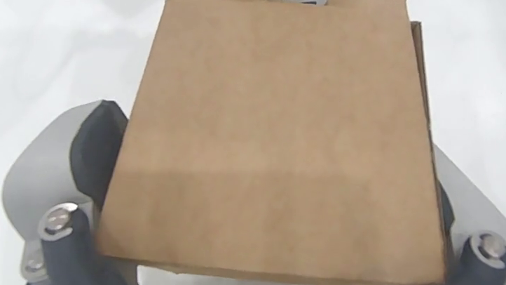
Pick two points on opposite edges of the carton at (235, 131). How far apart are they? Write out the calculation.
Real span ~ 8.2 cm
Opposite edges: (127, 125), (432, 144)
Apparent span = sqrt((432 - 127)**2 + (144 - 125)**2) = 306 px
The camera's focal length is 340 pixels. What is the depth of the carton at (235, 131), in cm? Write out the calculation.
Depth = focal length * real span / apparent span = 340 * 8.2 / 306 = 9.1 cm
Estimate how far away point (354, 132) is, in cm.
8.8
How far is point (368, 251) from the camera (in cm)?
7.5
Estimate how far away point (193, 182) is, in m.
0.082
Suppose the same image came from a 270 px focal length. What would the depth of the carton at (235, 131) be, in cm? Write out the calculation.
Depth = focal length * real span / apparent span = 270 * 8.2 / 306 = 7.2 cm
